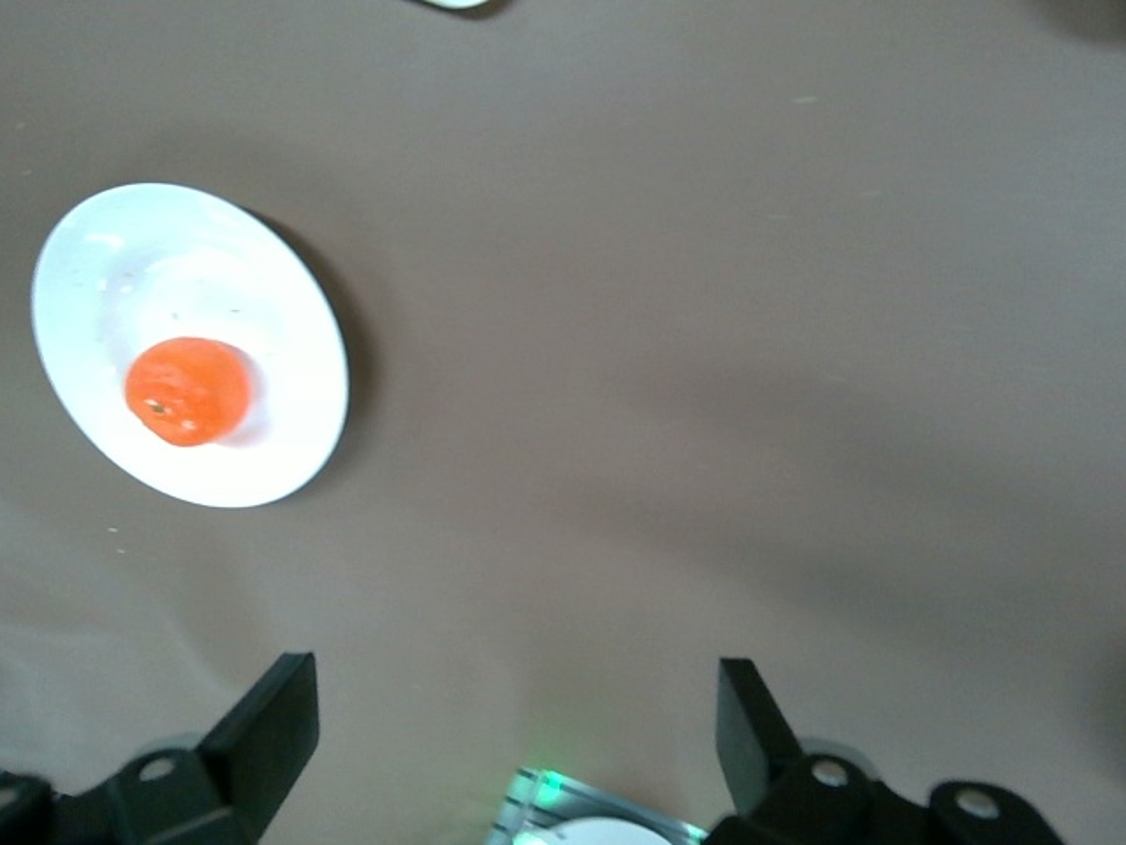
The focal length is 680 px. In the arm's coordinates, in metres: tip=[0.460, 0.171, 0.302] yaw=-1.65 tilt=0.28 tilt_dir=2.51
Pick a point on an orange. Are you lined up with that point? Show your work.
Orange: pixel (187, 389)
Where the gripper would land: (614, 354)
Gap right in the picture ≈ -0.276 m
Gap up in the picture ≈ -0.016 m
Picture right, in the arm's axes = (cos(yaw), sin(yaw)) = (cos(-1.65), sin(-1.65)) = (-0.079, -0.997)
Picture up, in the arm's axes = (-sin(yaw), cos(yaw)) = (0.997, -0.079)
Move = gap right × picture right + gap up × picture up = -0.276 × (-0.079, -0.997) + (-0.016) × (0.997, -0.079) = (0.006, 0.276) m
Target = tip + move = (0.460, 0.171) + (0.006, 0.276) = (0.466, 0.447) m
Distance to move = √(0.006² + 0.276²) = 0.276 m
Lined up (within 0.02 m)? 0.276 ≥ 0.02, so no
